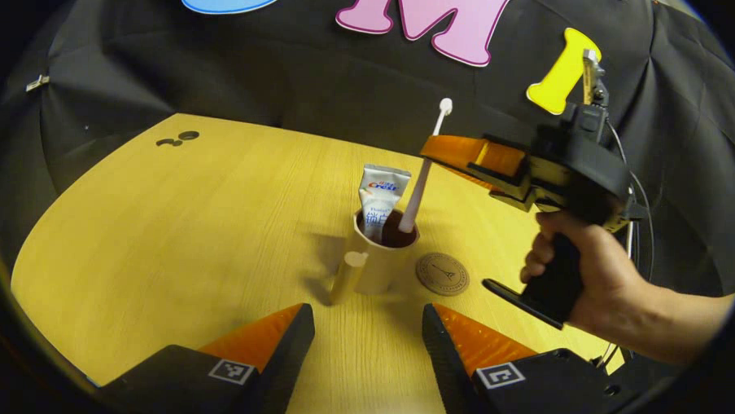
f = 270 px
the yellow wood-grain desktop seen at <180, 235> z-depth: 0.284 m.
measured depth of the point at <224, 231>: 0.318 m.
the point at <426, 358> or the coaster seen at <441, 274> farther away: The coaster seen at <441, 274>.
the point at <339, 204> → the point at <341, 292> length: 0.206 m.
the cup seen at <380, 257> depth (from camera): 0.258 m.
